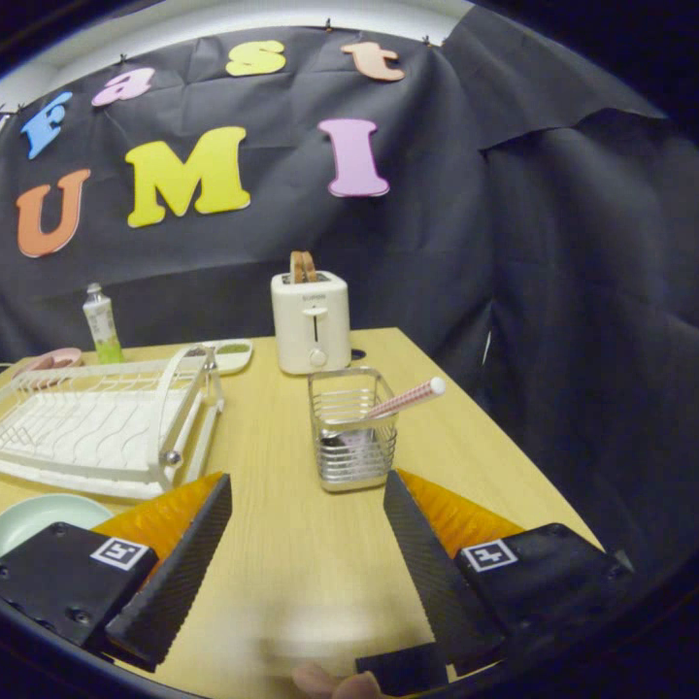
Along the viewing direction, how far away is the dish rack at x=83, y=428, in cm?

35.0 cm.

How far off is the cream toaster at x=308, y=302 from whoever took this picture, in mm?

468 mm.

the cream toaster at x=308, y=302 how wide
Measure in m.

0.118 m.

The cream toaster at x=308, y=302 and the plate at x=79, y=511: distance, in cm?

43.8 cm.

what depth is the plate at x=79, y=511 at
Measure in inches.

7.7 in.

